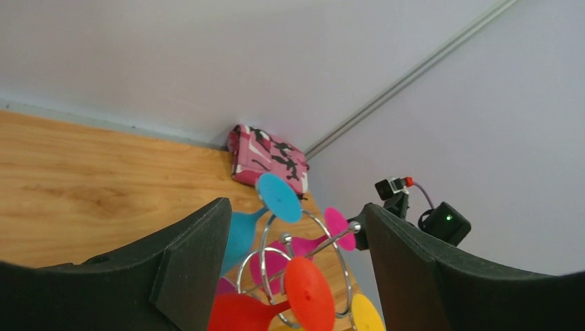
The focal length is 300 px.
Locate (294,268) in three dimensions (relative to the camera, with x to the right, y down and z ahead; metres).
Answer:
(-0.003, 0.094, 0.279)

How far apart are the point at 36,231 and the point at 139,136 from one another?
0.261 metres

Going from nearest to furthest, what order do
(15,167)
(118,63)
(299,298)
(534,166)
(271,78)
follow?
(299,298) < (15,167) < (118,63) < (271,78) < (534,166)

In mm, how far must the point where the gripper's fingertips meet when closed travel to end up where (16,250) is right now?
388

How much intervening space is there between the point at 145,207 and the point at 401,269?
507 millimetres

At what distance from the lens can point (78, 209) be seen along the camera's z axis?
1.380 ft

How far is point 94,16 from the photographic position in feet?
1.324

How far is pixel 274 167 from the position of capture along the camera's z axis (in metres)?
0.800

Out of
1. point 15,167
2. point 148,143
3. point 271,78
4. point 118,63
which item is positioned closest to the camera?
point 15,167

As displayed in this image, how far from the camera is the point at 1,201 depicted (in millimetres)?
359

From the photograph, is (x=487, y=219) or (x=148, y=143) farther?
(x=487, y=219)

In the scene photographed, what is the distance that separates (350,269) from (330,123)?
1.609ft

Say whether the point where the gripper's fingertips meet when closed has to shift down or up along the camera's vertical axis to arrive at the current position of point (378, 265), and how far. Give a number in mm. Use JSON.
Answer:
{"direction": "down", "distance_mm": 21}

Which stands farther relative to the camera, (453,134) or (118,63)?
(453,134)

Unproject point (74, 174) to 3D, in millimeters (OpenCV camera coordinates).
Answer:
(-338, 8, 445)

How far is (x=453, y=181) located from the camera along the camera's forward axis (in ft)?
2.830

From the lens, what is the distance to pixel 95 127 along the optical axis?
520mm

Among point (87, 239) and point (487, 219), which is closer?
point (87, 239)

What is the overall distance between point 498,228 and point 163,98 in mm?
887

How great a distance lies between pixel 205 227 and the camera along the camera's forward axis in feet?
0.363

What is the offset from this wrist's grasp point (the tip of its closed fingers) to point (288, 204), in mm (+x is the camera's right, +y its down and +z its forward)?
(-12, 28, 236)

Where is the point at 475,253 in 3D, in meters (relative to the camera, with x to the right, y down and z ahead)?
(0.495, 0.236, 0.820)

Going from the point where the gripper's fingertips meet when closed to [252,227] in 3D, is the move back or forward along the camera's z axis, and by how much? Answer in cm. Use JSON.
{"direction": "forward", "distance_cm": 25.7}

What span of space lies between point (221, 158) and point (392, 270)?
2.260 ft

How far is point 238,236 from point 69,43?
14.30 inches

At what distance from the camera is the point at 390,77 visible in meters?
0.918

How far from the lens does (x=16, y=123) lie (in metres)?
0.423
